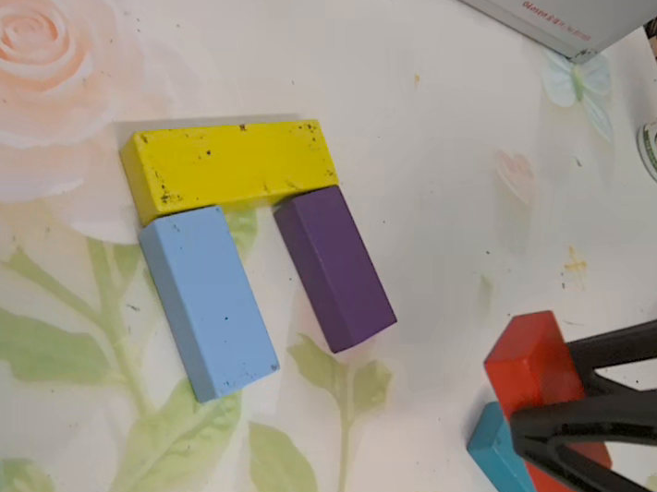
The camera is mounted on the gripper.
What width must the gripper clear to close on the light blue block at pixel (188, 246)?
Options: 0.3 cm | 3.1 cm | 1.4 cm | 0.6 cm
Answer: 3.1 cm
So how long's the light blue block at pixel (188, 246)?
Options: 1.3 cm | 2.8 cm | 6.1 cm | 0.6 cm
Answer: 6.1 cm
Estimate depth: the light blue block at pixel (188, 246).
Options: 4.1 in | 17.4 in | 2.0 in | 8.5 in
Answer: 8.5 in
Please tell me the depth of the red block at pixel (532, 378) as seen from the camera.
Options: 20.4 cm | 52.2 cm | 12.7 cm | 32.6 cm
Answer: 20.4 cm
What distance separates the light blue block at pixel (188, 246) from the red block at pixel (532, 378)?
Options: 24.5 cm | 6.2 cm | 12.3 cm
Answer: 12.3 cm
